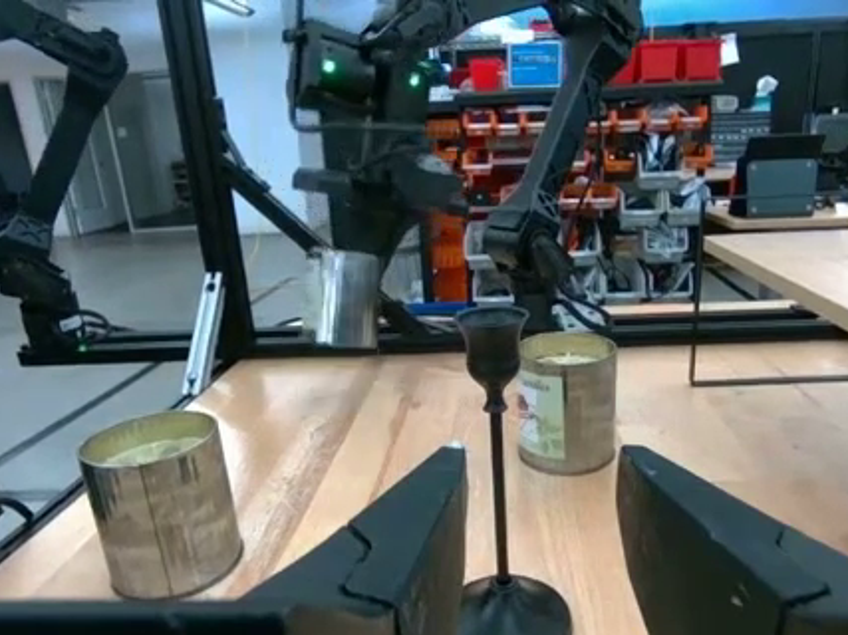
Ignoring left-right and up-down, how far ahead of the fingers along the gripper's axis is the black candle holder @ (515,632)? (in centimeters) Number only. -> 15.2
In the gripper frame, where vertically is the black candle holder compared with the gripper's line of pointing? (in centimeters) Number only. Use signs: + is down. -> 18.0
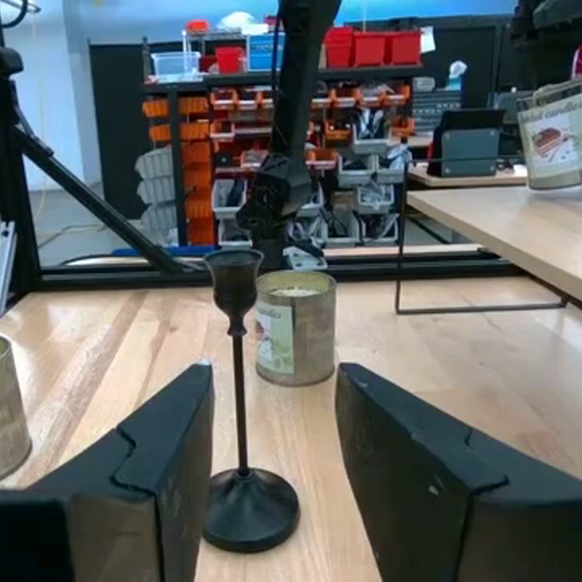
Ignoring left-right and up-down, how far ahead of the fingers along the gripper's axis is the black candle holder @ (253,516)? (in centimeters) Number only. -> 15.1
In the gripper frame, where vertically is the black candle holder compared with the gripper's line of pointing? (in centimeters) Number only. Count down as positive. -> 18.0
